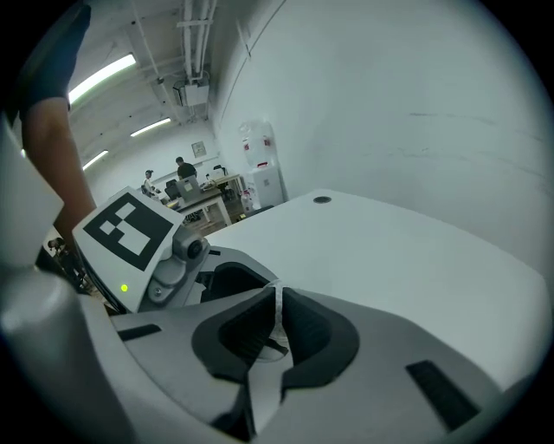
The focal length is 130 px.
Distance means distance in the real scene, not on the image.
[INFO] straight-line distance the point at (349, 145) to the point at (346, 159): 8.1 centimeters
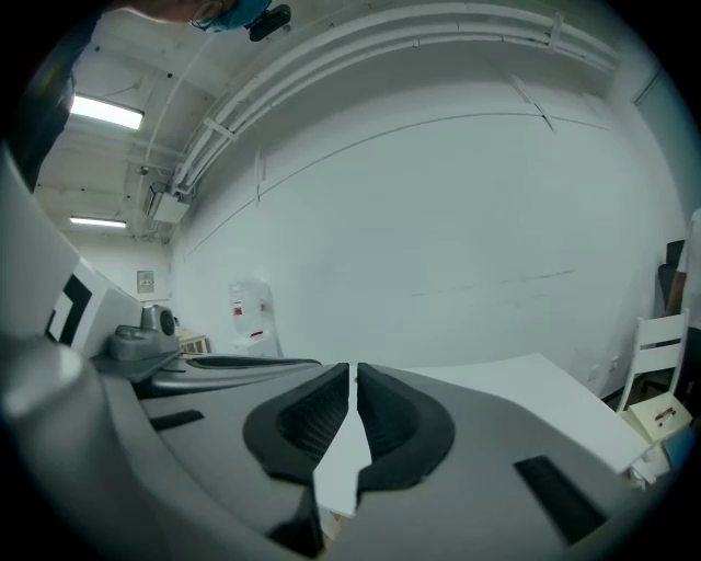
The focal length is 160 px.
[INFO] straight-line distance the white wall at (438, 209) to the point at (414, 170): 28.6 centimeters
